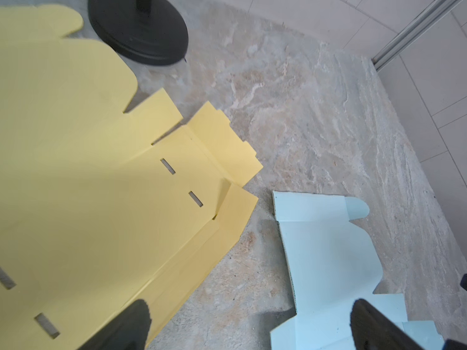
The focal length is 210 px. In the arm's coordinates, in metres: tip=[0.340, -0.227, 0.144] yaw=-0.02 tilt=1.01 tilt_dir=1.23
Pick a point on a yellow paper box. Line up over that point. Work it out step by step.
Yellow paper box: pixel (72, 184)
Where the gripper would land: (185, 308)
Offset right in the image ≈ -0.113 m
Offset up in the image ≈ 0.094 m
Image right, in the arm's axes = (cos(yaw), sin(yaw)) = (cos(-0.02), sin(-0.02)) = (1.000, -0.020)
Image up, in the arm's axes = (-sin(yaw), cos(yaw)) = (0.020, 1.000)
Move = offset right × image right + offset up × image up = -0.113 × (1.000, -0.020) + 0.094 × (0.020, 1.000) = (-0.111, 0.096) m
Goal = tip + move = (0.340, -0.227) + (-0.111, 0.096) = (0.229, -0.131) m
Length of the move = √((-0.111)² + 0.096²) = 0.147 m
Lined up to begin with (within 0.02 m)? 0.147 ≥ 0.02, so no
